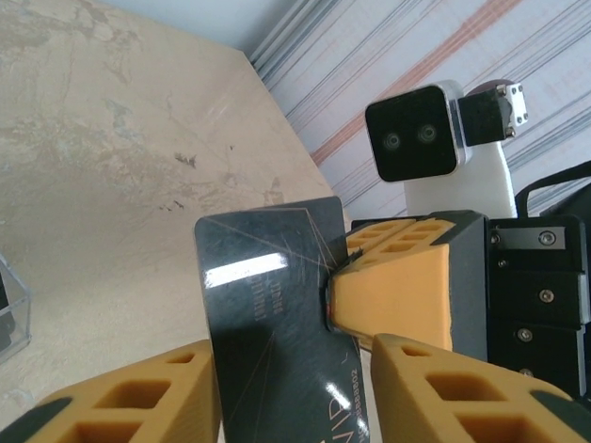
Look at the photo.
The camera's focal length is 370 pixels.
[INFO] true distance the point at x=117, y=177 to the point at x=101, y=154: 3 cm.
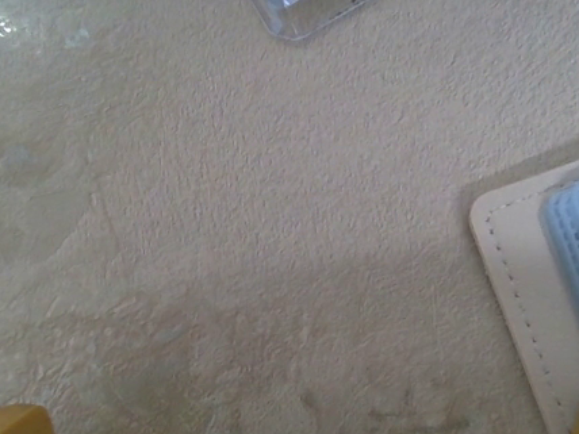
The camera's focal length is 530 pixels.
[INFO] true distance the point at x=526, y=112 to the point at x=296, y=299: 6 cm.
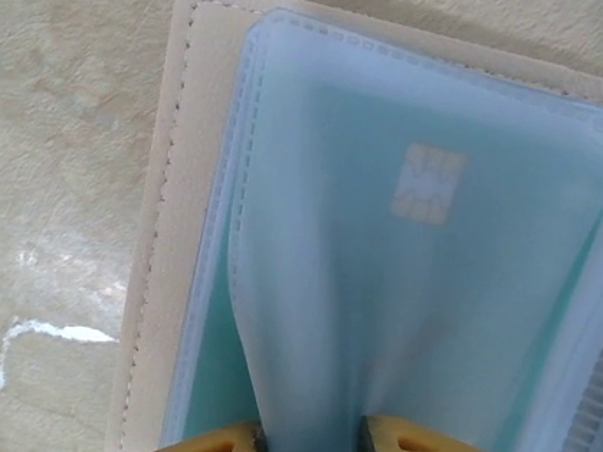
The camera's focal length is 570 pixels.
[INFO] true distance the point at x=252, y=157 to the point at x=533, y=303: 5 cm.
